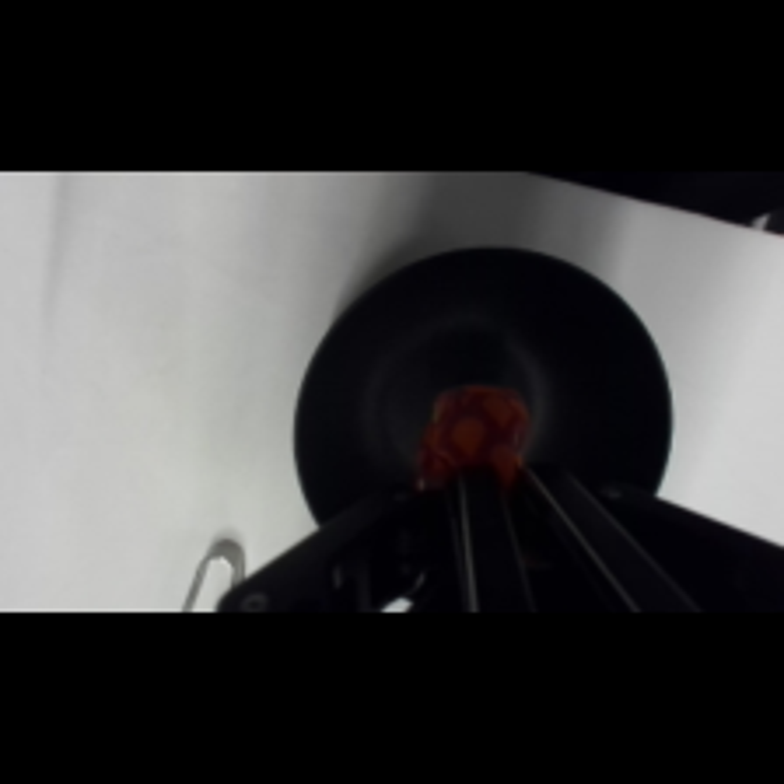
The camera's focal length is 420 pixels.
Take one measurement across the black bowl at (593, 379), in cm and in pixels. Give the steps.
Real size ≈ 16.8 cm
Edge pixels: (301, 393), (660, 362)
Size in the image = √((660 − 301)² + (393 − 362)²) = 360 px
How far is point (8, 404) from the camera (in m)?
0.240
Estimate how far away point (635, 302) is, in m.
0.249
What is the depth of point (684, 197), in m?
0.245
